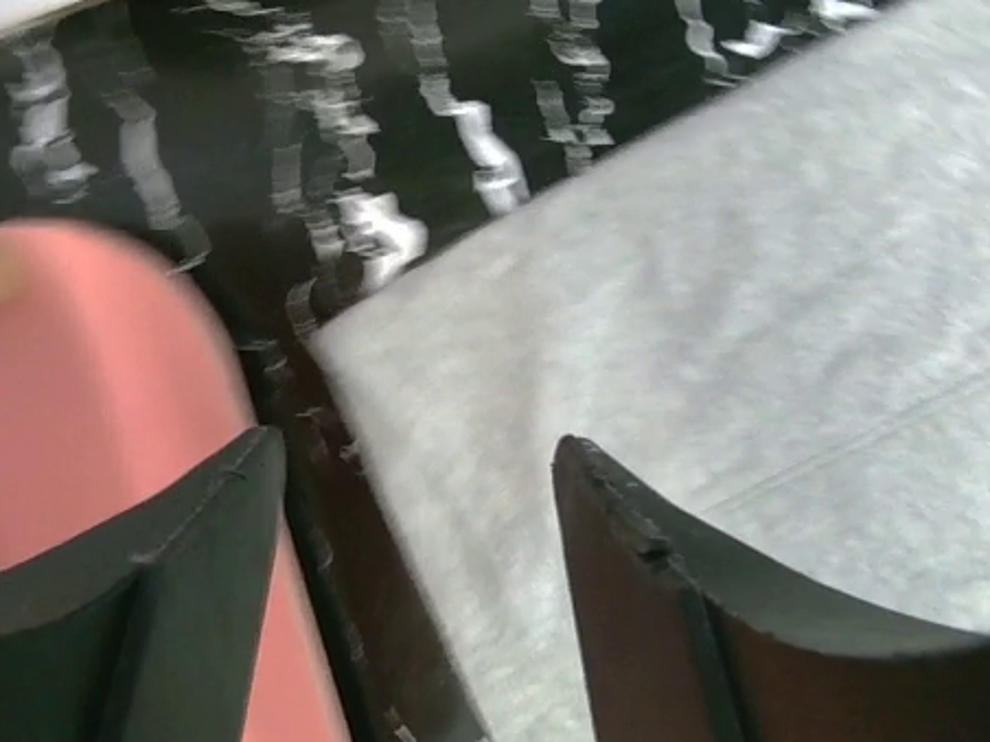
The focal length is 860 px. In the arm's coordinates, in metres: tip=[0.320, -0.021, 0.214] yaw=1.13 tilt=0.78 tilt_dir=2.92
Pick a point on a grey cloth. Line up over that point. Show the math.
Grey cloth: at (826, 307)
Spot straight below the gripper: (529, 336)
Error right in the picture ≈ 0.112 m
Error up in the picture ≈ 0.014 m
Picture right, in the arm's axes = (cos(yaw), sin(yaw)) = (cos(1.13), sin(1.13)) = (0.427, 0.904)
Picture up, in the arm's axes = (-sin(yaw), cos(yaw)) = (-0.904, 0.427)
Move = error right × picture right + error up × picture up = 0.112 × (0.427, 0.904) + 0.014 × (-0.904, 0.427) = (0.035, 0.107) m
Goal = tip + move = (0.320, -0.021) + (0.035, 0.107) = (0.355, 0.086) m
Length of the move = √(0.035² + 0.107²) = 0.113 m
Lined up to begin with (within 0.02 m)? 0.113 ≥ 0.02, so no
